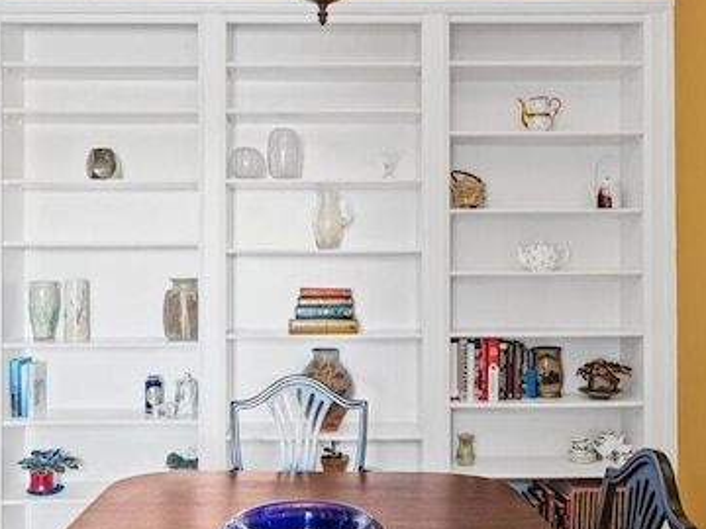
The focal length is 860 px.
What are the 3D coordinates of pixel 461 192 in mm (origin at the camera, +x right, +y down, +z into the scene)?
(450, -297, 3591)

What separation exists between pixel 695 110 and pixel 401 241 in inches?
50.2

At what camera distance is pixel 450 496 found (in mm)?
2213

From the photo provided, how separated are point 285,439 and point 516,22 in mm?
1926

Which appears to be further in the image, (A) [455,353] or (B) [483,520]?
(A) [455,353]

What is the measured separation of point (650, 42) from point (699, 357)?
1.27m

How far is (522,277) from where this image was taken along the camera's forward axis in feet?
11.9

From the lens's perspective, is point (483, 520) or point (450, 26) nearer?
point (483, 520)

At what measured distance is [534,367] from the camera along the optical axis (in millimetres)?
3618

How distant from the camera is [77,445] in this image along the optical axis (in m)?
3.75

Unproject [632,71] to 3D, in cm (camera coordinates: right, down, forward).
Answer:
(116, -80, 363)

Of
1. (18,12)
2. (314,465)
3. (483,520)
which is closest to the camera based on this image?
(483,520)

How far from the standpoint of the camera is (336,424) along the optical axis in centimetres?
351

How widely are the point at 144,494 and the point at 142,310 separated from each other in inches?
62.8

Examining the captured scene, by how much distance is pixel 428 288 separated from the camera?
11.4 ft

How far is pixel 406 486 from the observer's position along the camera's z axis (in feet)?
7.57

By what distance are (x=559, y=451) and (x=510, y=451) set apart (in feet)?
0.71

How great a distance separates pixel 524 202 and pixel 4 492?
2.48 m

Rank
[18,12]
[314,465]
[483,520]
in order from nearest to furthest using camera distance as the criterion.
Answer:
[483,520], [314,465], [18,12]

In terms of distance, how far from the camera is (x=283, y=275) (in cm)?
376

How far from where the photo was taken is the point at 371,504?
7.01 feet

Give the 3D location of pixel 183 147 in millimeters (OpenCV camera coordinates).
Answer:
(-734, -504, 3720)

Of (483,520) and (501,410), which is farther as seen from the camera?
(501,410)
